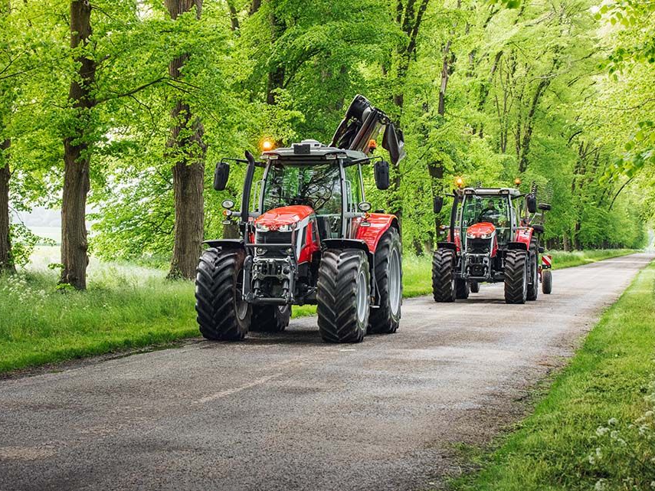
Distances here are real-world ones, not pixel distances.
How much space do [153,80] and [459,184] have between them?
30.1 ft

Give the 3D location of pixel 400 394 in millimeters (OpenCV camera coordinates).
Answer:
(721, 1480, 7942)

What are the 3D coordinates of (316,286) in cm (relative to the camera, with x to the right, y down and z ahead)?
(-16, 60, 1165)

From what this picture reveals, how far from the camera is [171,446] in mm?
5866

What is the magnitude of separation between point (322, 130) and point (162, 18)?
8.01 meters

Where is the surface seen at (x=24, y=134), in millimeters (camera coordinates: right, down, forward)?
(-5779, -2122, 15296)

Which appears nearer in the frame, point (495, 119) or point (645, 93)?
point (645, 93)

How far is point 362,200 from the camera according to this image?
45.0 ft

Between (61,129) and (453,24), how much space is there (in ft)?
68.2

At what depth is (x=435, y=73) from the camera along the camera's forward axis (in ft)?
111

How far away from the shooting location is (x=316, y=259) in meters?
12.5

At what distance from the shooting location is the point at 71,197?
612 inches

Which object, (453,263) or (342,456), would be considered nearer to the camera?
(342,456)

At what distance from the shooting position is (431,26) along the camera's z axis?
3147 centimetres

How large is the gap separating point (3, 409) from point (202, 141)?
1187 centimetres

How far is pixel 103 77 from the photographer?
49.5 ft

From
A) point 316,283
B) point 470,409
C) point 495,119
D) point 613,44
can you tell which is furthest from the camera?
point 495,119

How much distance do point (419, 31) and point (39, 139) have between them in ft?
64.3

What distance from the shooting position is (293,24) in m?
24.3

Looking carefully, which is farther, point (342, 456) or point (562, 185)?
point (562, 185)

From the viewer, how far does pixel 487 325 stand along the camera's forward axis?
14.6m

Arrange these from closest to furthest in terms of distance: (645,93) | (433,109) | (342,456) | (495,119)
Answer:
(342,456)
(645,93)
(433,109)
(495,119)

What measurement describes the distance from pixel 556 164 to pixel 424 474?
160ft
